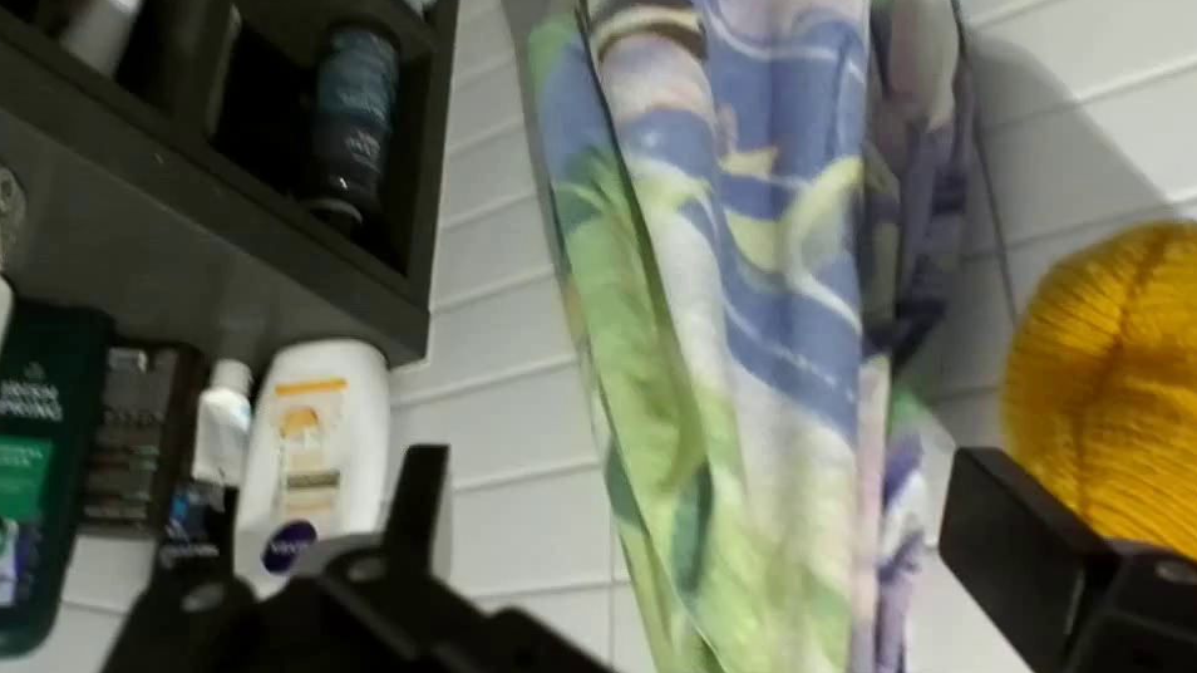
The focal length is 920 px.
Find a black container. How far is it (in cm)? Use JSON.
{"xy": [136, 435], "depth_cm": 63.9}
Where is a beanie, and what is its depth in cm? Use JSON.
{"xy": [1165, 402], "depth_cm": 26.1}
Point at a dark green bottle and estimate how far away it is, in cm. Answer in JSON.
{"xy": [1, 479], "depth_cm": 55.9}
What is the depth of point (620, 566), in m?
0.53
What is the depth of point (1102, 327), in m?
0.28
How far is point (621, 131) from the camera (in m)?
0.42
